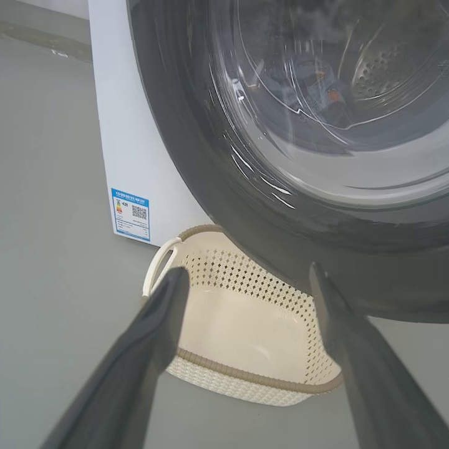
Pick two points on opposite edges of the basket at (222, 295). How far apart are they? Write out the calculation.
Actual size ≈ 26.4 cm
Edges: (195, 227), (267, 404)
Size in pixels = √((267 - 195)² + (404 - 227)²) = 191 px
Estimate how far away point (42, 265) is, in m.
0.512
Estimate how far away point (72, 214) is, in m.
0.604
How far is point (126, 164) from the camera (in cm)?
46.2
